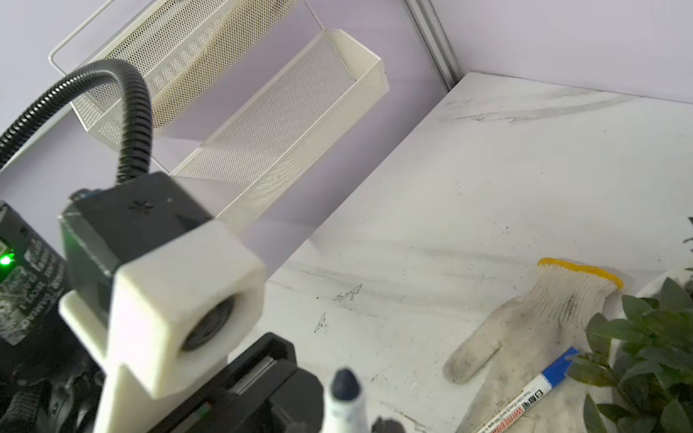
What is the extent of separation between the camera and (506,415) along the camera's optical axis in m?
0.366

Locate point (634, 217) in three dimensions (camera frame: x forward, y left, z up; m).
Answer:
(0.422, -0.285, 0.000)

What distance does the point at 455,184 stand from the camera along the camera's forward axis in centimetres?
60.1

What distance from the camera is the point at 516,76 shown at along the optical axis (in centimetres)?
66.9

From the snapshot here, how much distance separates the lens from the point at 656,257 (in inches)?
15.28

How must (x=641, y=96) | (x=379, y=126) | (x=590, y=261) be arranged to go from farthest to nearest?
(x=379, y=126)
(x=641, y=96)
(x=590, y=261)

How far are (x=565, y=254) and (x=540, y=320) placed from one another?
0.256ft

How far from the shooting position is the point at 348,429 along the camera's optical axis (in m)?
0.071

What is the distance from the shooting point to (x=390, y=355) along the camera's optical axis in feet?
1.607

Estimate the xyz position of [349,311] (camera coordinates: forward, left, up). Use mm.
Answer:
(570, -4, -118)

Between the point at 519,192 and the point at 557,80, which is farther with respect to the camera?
the point at 557,80

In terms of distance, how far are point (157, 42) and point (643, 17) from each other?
578 millimetres

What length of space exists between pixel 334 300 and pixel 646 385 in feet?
1.412

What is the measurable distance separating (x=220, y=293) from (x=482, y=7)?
648mm

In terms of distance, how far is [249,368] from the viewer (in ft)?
0.544

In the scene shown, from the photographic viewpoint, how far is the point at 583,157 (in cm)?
50.0

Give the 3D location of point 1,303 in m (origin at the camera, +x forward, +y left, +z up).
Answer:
(0.150, 0.123, -0.029)

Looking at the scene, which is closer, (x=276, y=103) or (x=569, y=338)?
(x=569, y=338)

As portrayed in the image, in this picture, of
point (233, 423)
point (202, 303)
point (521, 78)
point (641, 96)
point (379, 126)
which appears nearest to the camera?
point (202, 303)

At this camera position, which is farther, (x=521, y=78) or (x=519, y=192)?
(x=521, y=78)

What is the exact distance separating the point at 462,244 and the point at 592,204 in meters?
0.146

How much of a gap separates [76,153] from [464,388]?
57.3 centimetres

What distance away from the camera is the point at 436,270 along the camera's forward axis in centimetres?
52.7
